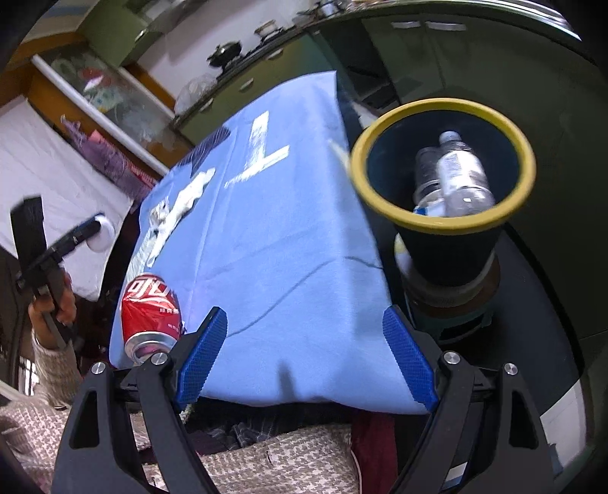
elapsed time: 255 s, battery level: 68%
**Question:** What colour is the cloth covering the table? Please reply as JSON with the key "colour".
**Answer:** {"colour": "blue"}

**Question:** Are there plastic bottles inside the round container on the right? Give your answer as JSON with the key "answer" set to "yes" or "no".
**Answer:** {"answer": "yes"}

**Question:** How far from the camera would you say the yellow-rimmed dark bin at x=443, y=224 is? Tell me briefly.
**Answer:** 17.8 cm.

**Question:** How far back from the lens is the spot at pixel x=444, y=293? Tell me briefly.
**Answer:** Close to 37.2 cm.

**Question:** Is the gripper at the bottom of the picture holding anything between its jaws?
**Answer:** No, there is nothing gripped between its jaws.

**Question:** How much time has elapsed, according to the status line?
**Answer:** The elapsed time is 255 seconds.

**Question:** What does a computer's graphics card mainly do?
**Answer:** A graphics card mainly processes and renders the images shown on the screen.

**Question:** What's the z-distance of the can at x=150, y=308 from the camera? Tell me briefly.
**Answer:** Roughly 21.6 cm.

